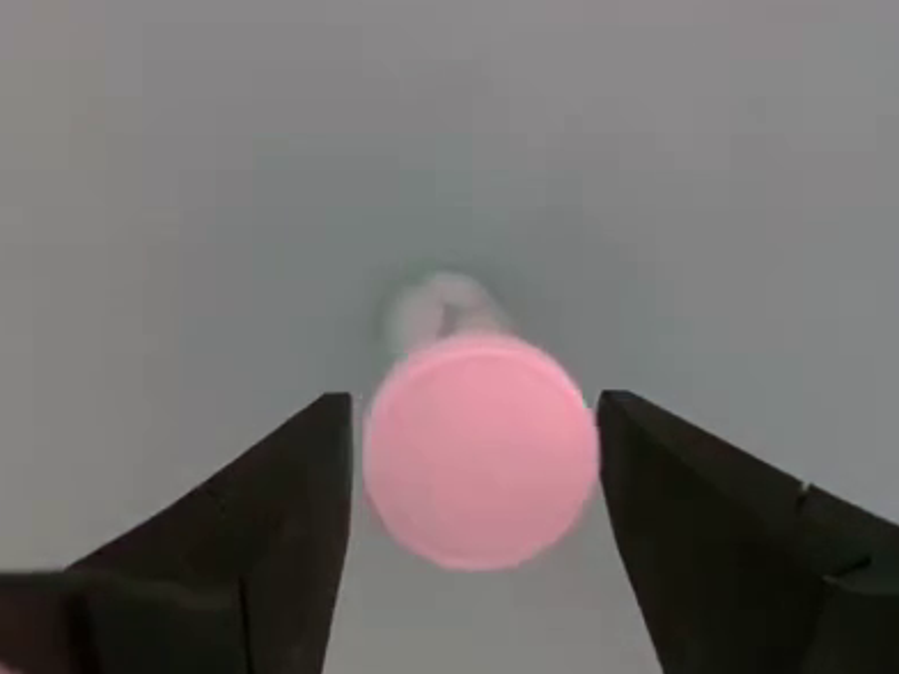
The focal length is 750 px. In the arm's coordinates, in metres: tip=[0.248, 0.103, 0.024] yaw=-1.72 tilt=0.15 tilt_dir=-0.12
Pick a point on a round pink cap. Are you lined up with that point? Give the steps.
Round pink cap: pixel (478, 448)
Spot straight below the gripper: (474, 418)
Offset right in the picture ≈ -0.002 m
Offset up in the picture ≈ 0.009 m, ignoring height (the point only appears below the landing spot because of the viewpoint)
Picture right, in the arm's axes = (cos(yaw), sin(yaw)) = (cos(-1.72), sin(-1.72)) = (-0.149, -0.989)
Picture up, in the arm's axes = (-sin(yaw), cos(yaw)) = (0.989, -0.149)
Move = offset right × picture right + offset up × picture up = -0.002 × (-0.149, -0.989) + 0.009 × (0.989, -0.149) = (0.009, 0.001) m
Goal = tip + move = (0.248, 0.103) + (0.009, 0.001) = (0.257, 0.104) m
Distance to move = √(0.009² + 0.001²) = 0.009 m
Lined up (within 0.02 m)? 0.009 < 0.02, so yes
